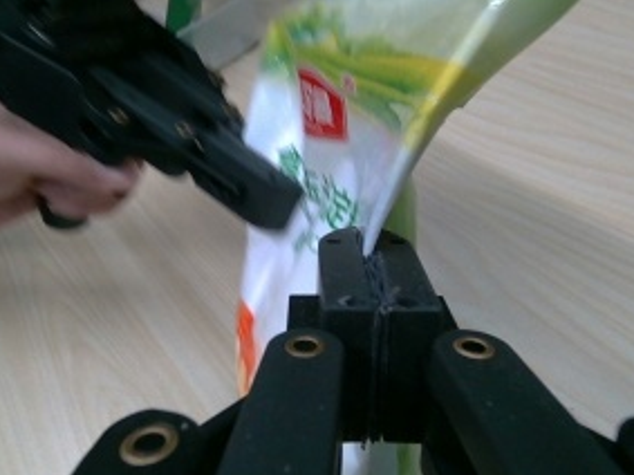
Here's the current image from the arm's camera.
<question>Distance from camera: which is greater, the surface at 70,63 or the surface at 92,285?</question>
<answer>The surface at 92,285</answer>
<question>Which is farther from the spot the photo was taken from, the surface at 84,359 or the surface at 532,352?</question>
<answer>The surface at 84,359</answer>
<question>Tell me how far into the scene the surface at 182,305 sits, measured from the camera.</question>
<answer>Around 10.9 inches</answer>
<question>Need depth of the surface at 299,211 from the camera.</question>
<answer>Around 6.6 inches</answer>
